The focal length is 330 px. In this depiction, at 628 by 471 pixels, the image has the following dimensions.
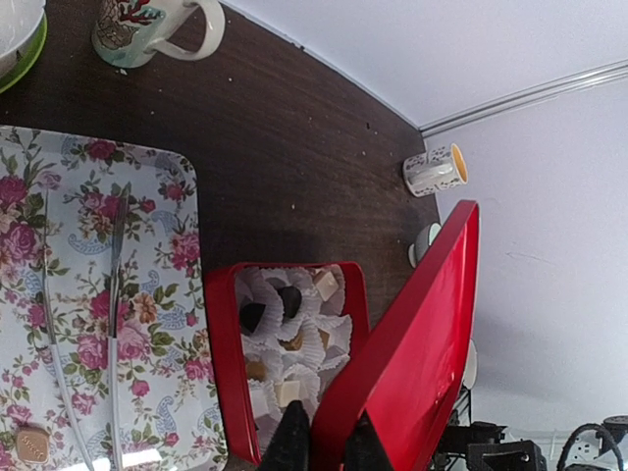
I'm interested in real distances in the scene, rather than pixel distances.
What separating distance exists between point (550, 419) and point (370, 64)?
93.4 cm

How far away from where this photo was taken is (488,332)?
0.754m

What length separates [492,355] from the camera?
2.424ft

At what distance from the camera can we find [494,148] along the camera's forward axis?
0.762 m

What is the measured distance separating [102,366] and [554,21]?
33.26 inches

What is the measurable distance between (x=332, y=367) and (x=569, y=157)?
73.6 centimetres

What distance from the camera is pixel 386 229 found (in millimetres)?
568

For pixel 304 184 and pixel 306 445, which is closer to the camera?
pixel 306 445

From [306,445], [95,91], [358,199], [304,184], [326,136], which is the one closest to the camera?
[306,445]

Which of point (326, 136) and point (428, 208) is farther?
point (428, 208)

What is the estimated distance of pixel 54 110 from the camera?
7.86 inches

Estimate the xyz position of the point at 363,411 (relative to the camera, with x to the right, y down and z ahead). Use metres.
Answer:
(0.011, 0.045, 0.080)

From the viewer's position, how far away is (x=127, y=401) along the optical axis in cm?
20.8

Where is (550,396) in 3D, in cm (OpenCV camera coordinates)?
(57.3, 38.3, 62.3)

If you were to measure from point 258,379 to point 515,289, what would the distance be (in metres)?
0.688

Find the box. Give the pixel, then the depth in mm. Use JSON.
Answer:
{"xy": [221, 353], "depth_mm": 255}

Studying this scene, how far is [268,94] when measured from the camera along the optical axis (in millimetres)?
407

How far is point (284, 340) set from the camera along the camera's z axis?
32.6 cm
